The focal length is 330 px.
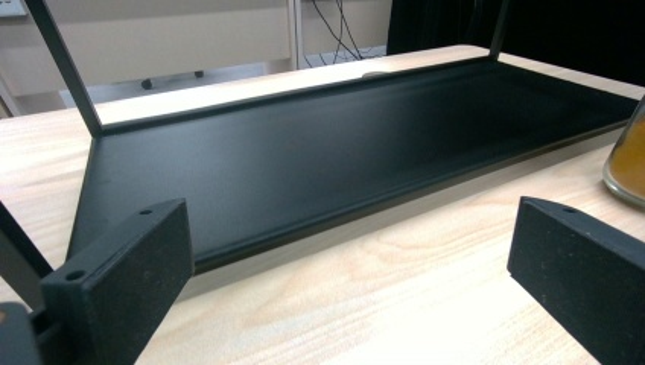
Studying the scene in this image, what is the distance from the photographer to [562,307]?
7.8 cm

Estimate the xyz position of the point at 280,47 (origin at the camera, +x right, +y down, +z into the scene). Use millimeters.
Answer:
(-194, -633, 1543)

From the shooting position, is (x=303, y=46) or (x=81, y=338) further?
(x=303, y=46)

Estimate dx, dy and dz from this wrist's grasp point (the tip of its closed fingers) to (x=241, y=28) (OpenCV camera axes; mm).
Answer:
(-361, -680, 1313)

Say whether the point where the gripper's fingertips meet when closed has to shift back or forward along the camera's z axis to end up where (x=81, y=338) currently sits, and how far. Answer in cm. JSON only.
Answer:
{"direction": "back", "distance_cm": 5.6}

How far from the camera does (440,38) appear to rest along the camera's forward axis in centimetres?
127.7

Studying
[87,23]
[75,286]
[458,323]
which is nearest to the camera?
[75,286]

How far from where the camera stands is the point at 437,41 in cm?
128.0

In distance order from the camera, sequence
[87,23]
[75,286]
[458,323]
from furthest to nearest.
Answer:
1. [87,23]
2. [458,323]
3. [75,286]

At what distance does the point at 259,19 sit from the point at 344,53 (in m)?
0.479

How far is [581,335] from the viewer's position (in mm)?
74

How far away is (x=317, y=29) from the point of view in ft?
5.214

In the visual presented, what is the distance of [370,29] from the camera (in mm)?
1701

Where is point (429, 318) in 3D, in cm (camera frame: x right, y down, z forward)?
(6.0, 7.5, 18.3)

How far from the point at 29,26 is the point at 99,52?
0.670 ft

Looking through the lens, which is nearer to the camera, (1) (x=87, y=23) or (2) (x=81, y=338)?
(2) (x=81, y=338)

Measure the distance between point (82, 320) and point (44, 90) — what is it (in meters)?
1.631

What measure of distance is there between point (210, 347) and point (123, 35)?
1465 millimetres

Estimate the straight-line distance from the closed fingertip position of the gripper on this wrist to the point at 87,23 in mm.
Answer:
1520

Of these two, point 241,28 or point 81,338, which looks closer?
point 81,338

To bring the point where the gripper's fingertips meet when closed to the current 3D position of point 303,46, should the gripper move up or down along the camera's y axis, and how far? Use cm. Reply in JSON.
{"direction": "up", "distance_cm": 67.0}

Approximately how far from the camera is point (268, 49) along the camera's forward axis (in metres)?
1.524

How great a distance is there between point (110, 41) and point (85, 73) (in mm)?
162

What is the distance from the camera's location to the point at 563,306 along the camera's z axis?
78mm

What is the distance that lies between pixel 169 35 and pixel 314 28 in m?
0.647

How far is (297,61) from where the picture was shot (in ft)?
5.268

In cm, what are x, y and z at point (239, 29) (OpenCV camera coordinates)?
(-35.8, -66.6, 142.7)
